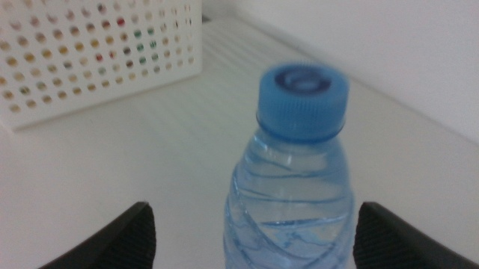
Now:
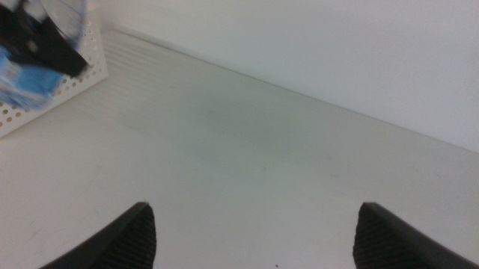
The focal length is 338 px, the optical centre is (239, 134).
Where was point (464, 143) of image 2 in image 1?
out of view
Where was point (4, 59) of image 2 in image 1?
moved
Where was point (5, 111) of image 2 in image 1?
[25, 90]
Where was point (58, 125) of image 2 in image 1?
[99, 129]
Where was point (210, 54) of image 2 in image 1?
[367, 65]
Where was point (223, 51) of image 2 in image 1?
[393, 62]
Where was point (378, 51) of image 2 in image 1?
out of view
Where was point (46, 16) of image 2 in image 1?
moved
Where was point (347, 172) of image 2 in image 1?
out of view
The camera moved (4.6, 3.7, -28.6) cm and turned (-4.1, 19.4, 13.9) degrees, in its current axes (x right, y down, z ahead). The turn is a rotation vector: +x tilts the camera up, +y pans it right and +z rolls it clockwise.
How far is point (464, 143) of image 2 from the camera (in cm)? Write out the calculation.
Match in image 1: out of view, so can't triangulate
Depth ≈ 54.8 cm
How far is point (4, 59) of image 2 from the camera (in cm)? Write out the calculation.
Match in image 1: it moved, so can't triangulate
Depth ≈ 30.9 cm
